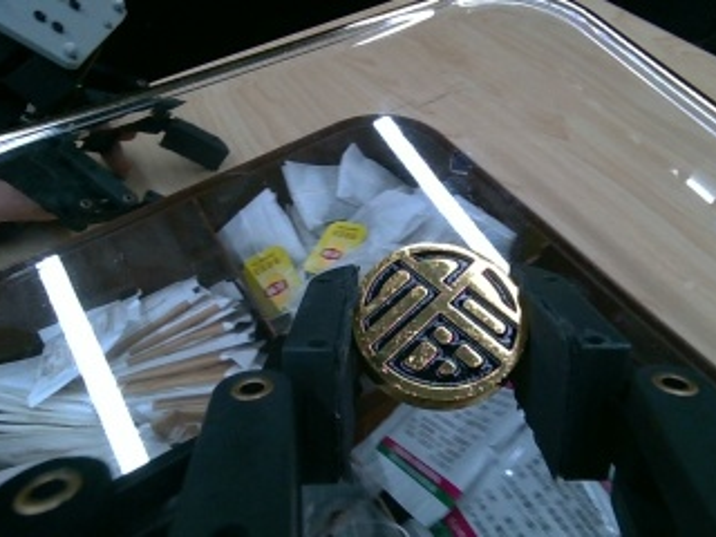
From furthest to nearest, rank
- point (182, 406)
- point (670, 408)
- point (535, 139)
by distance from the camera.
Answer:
point (535, 139) > point (182, 406) > point (670, 408)

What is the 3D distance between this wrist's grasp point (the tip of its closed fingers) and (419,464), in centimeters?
9.5

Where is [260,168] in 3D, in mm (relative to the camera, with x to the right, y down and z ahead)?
(-50, -52, 259)

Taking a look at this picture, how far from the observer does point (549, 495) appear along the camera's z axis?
0.524 ft

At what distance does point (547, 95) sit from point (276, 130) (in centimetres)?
21.3

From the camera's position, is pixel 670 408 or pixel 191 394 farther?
pixel 191 394

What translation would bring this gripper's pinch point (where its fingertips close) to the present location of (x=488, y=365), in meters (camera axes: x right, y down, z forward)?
(0.007, 0.011, -0.027)

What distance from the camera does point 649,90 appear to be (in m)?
0.368

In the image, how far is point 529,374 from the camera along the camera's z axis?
3.36 inches

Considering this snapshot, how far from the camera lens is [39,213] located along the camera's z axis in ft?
0.920

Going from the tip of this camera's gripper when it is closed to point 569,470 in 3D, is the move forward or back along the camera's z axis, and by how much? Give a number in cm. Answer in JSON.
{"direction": "back", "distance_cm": 3.8}

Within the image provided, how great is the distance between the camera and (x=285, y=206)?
0.261m

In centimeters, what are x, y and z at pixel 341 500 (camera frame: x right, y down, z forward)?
(-0.5, 7.7, 16.2)

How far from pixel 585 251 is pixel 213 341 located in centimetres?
21.3

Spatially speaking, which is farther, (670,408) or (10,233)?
(10,233)

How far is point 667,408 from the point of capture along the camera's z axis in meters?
0.060

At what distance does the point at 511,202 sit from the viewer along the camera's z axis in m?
0.229

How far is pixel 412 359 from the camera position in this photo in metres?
0.087

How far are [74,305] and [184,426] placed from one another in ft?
0.358

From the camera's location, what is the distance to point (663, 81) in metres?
0.373

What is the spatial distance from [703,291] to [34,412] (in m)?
0.329

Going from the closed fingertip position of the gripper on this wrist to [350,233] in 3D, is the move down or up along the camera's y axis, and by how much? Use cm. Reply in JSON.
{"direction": "up", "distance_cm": 2.3}

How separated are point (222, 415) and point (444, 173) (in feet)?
0.706

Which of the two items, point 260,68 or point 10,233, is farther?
point 260,68

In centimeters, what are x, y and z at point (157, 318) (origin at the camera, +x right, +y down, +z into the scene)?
(-9.3, 2.4, 23.4)

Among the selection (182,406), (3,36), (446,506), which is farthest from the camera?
(3,36)

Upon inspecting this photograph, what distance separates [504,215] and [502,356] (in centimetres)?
16.3
